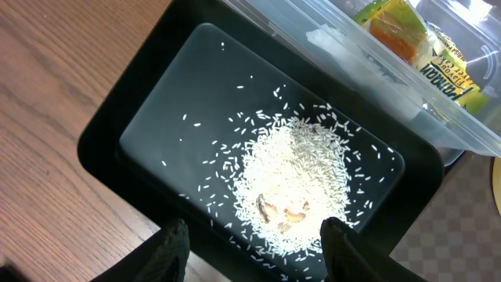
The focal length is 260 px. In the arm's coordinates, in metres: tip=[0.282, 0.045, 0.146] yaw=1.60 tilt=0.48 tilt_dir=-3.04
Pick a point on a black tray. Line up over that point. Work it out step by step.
Black tray: pixel (196, 91)
Spot straight below the gripper: (256, 180)
Gap right in the picture: about -0.061 m
Gap up in the picture: about 0.088 m
Picture right, in the arm's axes = (cos(yaw), sin(yaw)) = (cos(1.60), sin(1.60)) = (-0.029, 1.000)
Picture up, in the arm's axes = (-sin(yaw), cos(yaw)) = (-1.000, -0.029)
Move = gap right * picture right + gap up * picture up = -0.061 * (-0.029, 1.000) + 0.088 * (-1.000, -0.029) = (-0.086, -0.064) m
Goal = tip + move = (0.282, 0.045) + (-0.086, -0.064) = (0.196, -0.019) m
Length of the move = sqrt((-0.086)^2 + (-0.064)^2) = 0.107 m
Lined up before the move (within 0.02 m)? 0.107 >= 0.02, so no
